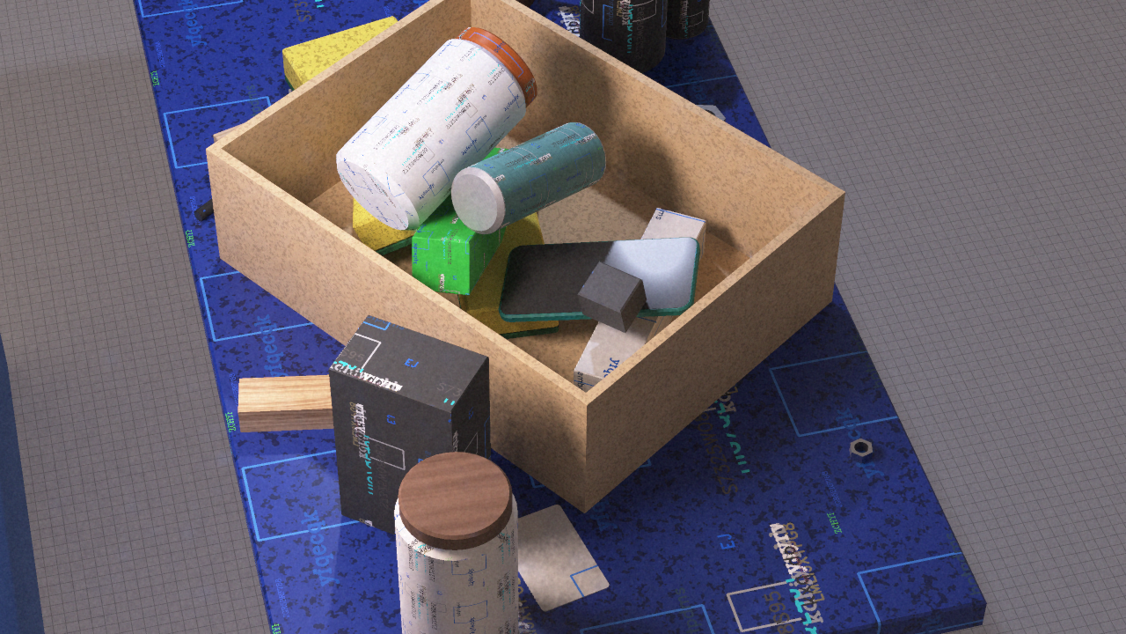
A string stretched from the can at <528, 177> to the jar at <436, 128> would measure 8 centimetres.
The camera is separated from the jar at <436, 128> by 186 centimetres.
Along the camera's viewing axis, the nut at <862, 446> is 187 centimetres out.
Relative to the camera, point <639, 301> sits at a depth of 187 centimetres.
